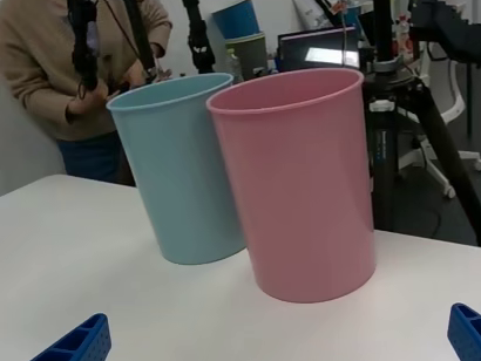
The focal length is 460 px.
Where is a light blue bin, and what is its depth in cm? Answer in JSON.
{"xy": [176, 165], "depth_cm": 55.0}
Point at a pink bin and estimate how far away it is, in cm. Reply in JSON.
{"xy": [298, 184], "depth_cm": 43.8}
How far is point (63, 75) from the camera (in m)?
1.364
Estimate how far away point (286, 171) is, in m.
0.433
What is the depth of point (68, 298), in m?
0.583
